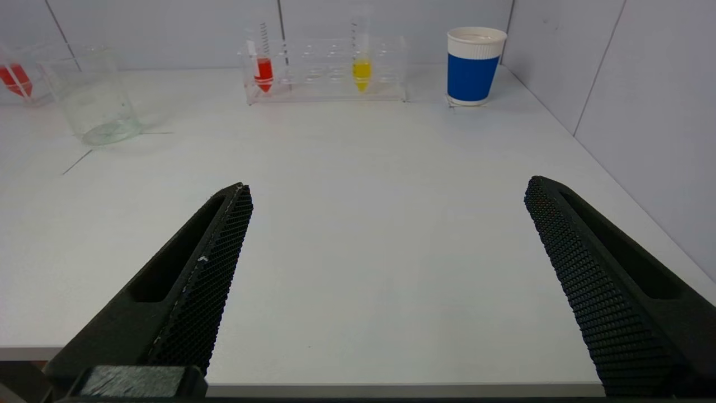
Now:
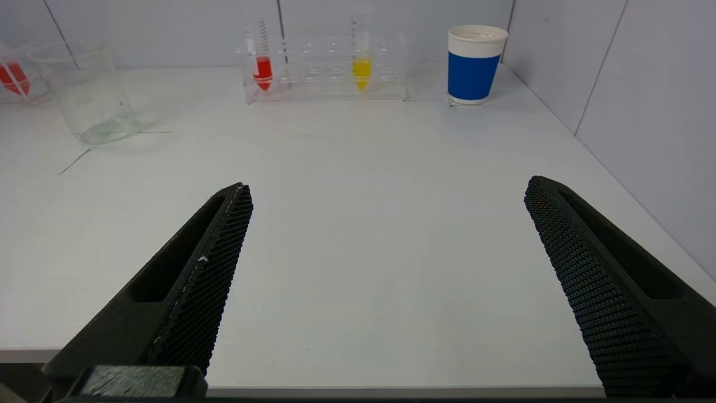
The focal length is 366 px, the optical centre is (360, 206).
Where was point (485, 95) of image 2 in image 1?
[485, 96]
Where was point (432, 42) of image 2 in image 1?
[432, 44]
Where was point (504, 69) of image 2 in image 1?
[504, 71]
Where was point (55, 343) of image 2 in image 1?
[55, 341]
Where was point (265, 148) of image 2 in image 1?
[266, 149]
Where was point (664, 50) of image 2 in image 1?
[662, 51]
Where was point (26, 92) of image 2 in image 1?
[28, 93]
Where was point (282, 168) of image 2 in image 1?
[282, 168]
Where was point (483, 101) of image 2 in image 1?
[482, 102]
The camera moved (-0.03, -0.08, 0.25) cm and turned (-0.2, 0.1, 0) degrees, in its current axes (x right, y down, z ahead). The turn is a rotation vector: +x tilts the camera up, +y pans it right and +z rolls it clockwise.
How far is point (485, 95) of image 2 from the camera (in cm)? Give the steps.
Match in image 1: (485, 96)
Lens distortion: small
Corrected for the turn = (485, 96) rotated by (0.2, -0.1, 0) degrees = (484, 95)
Shift in x = 484 - 485 = -1 px, too small to triangulate
Depth by eye ≈ 51.1 cm
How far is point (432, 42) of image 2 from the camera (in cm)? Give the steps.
Match in image 1: (432, 44)
Lens distortion: small
Corrected for the turn = (432, 44) rotated by (0.2, -0.1, 0) degrees = (431, 43)
Shift in x = 431 - 432 = -1 px, too small to triangulate
Depth by eye ≈ 65.1 cm
